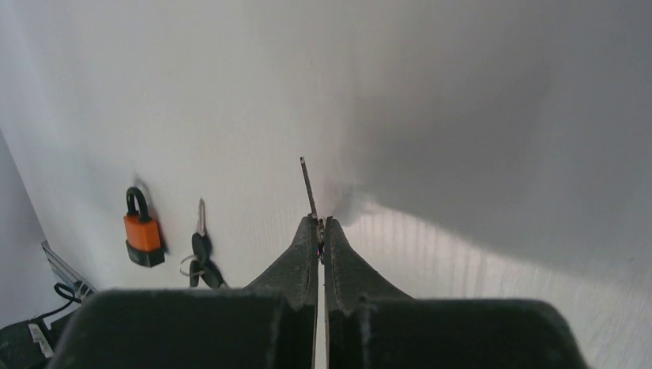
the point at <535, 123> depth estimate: 10.8 cm
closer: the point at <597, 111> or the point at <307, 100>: The point at <597, 111>
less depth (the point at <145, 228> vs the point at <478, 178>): The point at <478, 178>
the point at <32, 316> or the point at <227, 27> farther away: The point at <32, 316>
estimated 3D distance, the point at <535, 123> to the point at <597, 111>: 1.6 cm
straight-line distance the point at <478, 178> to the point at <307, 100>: 8.3 cm
